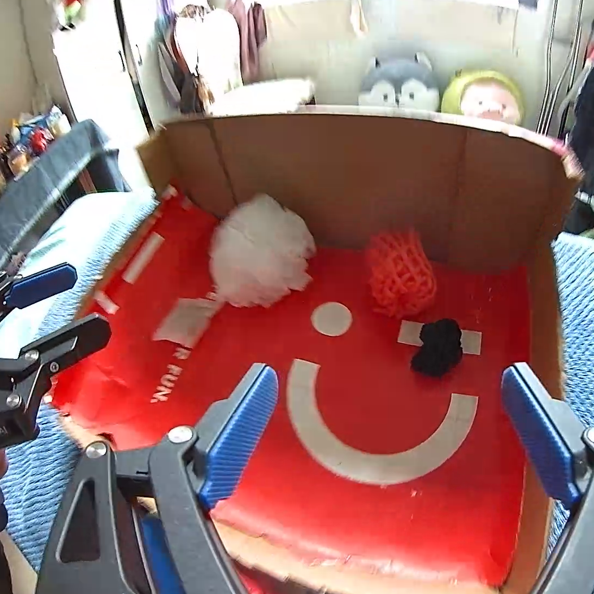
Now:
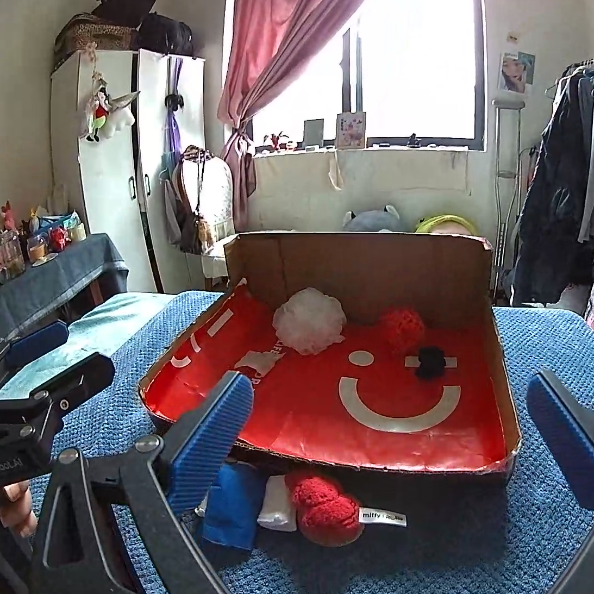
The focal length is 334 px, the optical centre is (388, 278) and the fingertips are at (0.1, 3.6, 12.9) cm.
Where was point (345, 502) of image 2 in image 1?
out of view
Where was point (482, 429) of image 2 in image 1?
[499, 491]
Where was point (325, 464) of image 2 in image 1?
[241, 563]
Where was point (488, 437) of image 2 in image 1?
[503, 511]
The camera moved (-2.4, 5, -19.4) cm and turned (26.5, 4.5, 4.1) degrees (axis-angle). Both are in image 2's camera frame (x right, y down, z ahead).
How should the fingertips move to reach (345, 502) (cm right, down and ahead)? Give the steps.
In image 1: out of view, so can't triangulate
Depth by eye ≈ 20.1 cm
Right of the camera ≈ -3.1 cm
Down from the camera ≈ 16.2 cm
From the fingertips = (right, down, depth) - fingertips = (-3.1, 16.2, 20.1) - (0.1, 3.6, 12.9) = (-3.2, 12.6, 7.2) cm
Between the fingers? no
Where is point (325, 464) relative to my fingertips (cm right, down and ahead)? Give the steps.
In image 1: (241, 563)
Lens distortion: too large to triangulate
Depth by eye ≈ 22.6 cm
Right of the camera ≈ -4.9 cm
Down from the camera ≈ 14.3 cm
From the fingertips = (right, down, depth) - fingertips = (-4.9, 14.3, 22.6) - (0.1, 3.6, 12.9) = (-5.0, 10.7, 9.7) cm
Between the fingers? no
